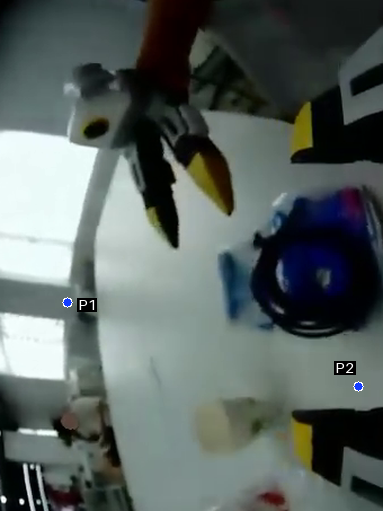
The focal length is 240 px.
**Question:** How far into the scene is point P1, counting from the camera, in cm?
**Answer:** 283.6

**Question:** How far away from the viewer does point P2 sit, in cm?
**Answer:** 14.9

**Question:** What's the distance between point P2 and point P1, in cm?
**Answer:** 326.1

